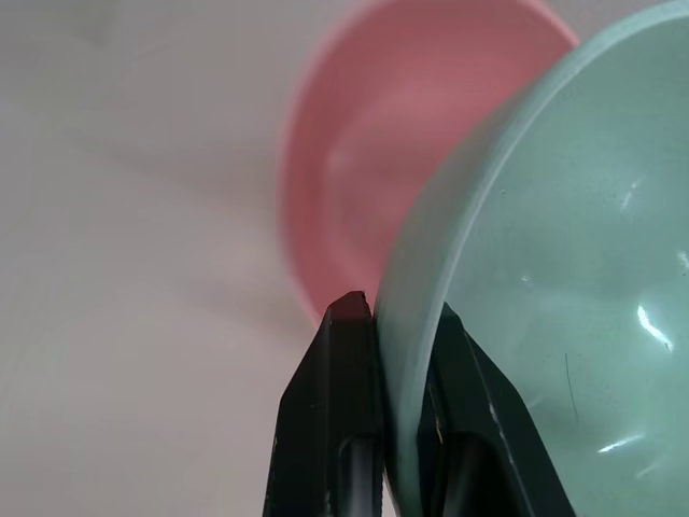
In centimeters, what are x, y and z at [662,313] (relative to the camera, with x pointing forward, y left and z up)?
(13.1, -10.1, -1.7)

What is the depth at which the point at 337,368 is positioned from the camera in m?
0.06

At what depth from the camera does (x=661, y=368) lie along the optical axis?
13.2 centimetres

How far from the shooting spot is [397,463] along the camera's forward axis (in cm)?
6.1

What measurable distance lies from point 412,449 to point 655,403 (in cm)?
11.5

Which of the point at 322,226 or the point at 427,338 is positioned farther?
the point at 322,226

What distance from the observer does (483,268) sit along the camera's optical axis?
11.5 cm

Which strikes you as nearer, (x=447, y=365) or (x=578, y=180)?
(x=447, y=365)

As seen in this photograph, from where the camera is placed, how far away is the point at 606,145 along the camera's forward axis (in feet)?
0.36

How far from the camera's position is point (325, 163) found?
0.17 metres

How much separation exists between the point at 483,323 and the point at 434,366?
0.06 meters

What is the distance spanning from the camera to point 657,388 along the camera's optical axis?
0.13m

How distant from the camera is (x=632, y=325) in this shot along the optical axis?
0.430 feet

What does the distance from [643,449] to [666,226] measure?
7.0 cm

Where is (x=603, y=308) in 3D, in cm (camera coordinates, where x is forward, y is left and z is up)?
(13.0, -8.2, -1.5)

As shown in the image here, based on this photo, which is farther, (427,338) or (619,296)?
(619,296)

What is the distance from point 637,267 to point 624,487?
0.07m

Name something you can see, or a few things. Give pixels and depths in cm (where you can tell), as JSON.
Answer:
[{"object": "green bowl", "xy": [561, 280], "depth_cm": 12.5}, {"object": "pink bowl", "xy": [378, 161]}]
